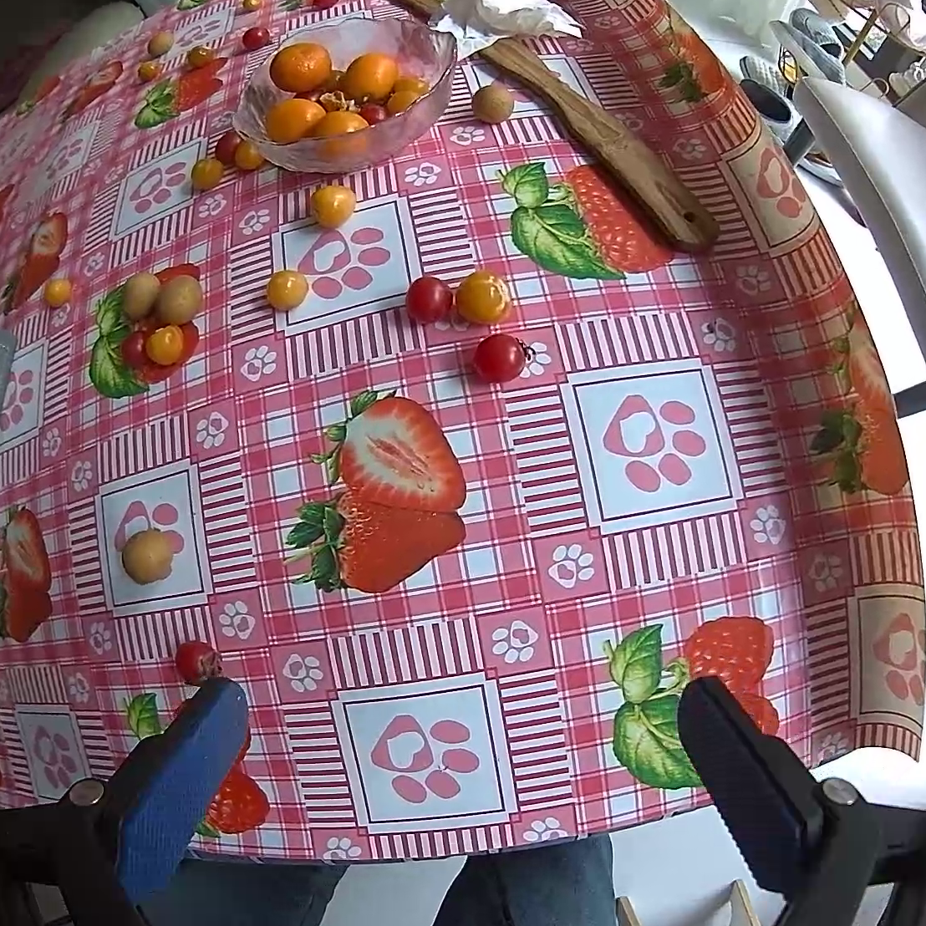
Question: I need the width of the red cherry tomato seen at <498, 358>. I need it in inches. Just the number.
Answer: 0.9

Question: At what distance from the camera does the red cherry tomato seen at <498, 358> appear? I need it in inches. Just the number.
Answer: 8.2

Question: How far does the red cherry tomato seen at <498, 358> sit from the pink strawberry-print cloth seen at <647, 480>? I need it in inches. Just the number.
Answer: 3.3

